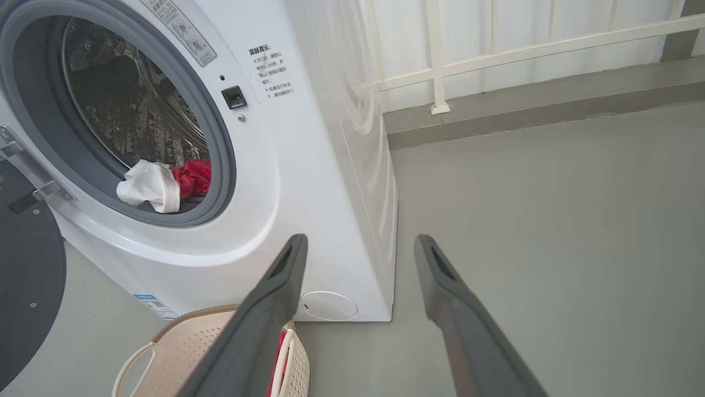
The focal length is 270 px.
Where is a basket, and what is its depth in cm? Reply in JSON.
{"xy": [179, 345], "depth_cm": 53.4}
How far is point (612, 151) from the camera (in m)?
0.765
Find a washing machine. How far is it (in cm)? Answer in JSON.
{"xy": [280, 134], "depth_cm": 30.0}
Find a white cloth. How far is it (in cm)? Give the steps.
Position in the image: (150, 185)
Edge pixels: (125, 179), (179, 192)
Size in pixels = √((179 − 125)² + (192 − 179)²) = 56 px
Actual size ≈ 8.5 cm
Distance from the camera = focal length × actual size / size in pixels = 270 × 8.5 / 56 = 41.0 cm
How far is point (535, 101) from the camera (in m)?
0.991
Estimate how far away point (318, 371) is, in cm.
52.3
